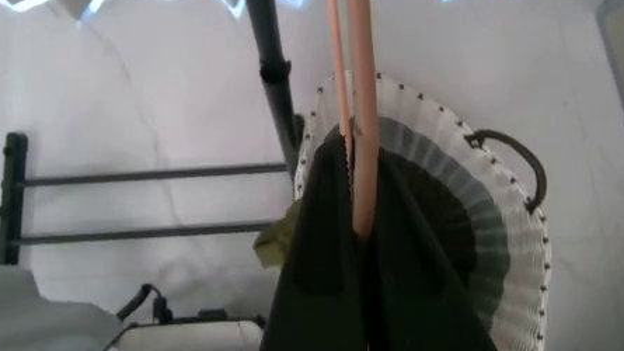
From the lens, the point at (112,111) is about 1.185 metres away.
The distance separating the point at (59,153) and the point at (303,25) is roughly 0.721 metres.
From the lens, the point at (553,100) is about 1.172 metres away.
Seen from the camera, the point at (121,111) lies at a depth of 1.185 metres.
